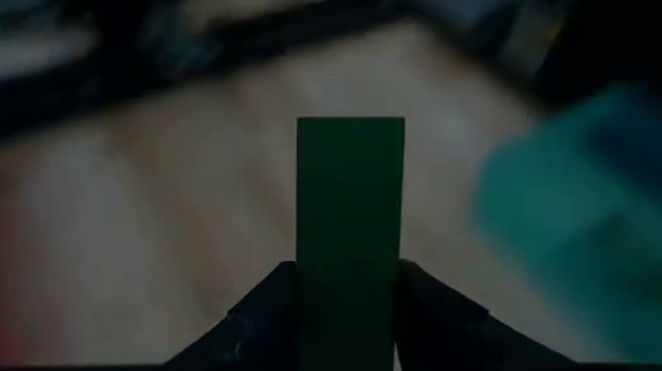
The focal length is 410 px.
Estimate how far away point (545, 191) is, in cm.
29.7
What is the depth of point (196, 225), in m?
0.329
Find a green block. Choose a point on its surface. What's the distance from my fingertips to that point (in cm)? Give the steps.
Where the fingertips would meet: at (347, 277), depth ≈ 10.9 cm
Green block: at (349, 256), depth ≈ 9.5 cm
Ahead = object depth - fingertip depth = 9.5 - 10.9 = -1.4 cm
Right of the fingertips ≈ -0.1 cm
Down from the fingertips ≈ -0.7 cm
Distance = sqrt(ahead^2 + right^2 + down^2) = sqrt((-1.4)^2 + (-0.1)^2 + (-0.7)^2) = 1.6 cm
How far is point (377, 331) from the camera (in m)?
0.096
